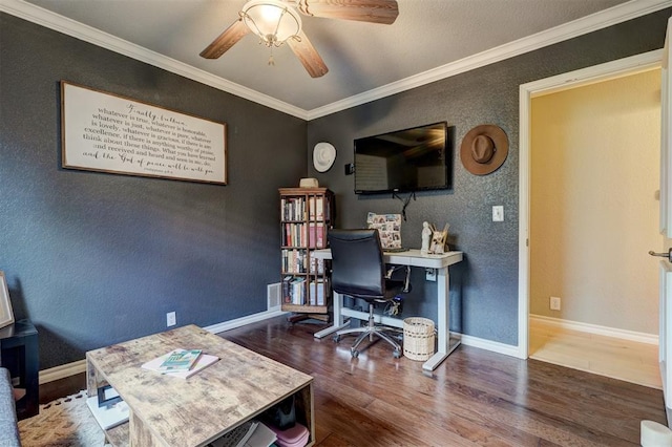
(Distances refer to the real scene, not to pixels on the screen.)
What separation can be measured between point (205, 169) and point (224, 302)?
126 cm

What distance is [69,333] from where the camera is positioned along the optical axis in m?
2.04

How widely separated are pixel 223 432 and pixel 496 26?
2.72m

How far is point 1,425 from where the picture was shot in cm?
92

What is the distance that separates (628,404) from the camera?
1670 millimetres

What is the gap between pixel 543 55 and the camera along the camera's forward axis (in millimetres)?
2191

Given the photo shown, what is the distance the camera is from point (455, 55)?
2.42 m

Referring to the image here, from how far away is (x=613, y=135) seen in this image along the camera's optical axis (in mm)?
2688

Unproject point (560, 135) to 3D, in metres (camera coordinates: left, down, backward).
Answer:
(-2.20, -0.86, -2.95)

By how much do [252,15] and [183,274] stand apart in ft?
6.77

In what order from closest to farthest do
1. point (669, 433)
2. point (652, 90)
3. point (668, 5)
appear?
point (669, 433) → point (668, 5) → point (652, 90)

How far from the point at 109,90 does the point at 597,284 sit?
4.40m

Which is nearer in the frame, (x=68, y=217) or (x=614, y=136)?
(x=68, y=217)

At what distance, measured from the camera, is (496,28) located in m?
2.09

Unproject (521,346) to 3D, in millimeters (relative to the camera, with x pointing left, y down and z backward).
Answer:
(-1399, 931, -2264)

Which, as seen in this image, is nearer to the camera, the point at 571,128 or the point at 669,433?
the point at 669,433

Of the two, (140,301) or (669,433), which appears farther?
(140,301)

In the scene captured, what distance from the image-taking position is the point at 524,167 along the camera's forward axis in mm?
2258

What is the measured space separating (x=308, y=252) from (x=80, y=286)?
183cm

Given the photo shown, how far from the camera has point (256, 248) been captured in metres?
3.15

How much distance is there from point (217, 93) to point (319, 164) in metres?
1.30

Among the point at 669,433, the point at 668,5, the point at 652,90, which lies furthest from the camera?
the point at 652,90

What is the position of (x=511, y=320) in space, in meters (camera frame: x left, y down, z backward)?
(-1.36, 0.75, -2.32)
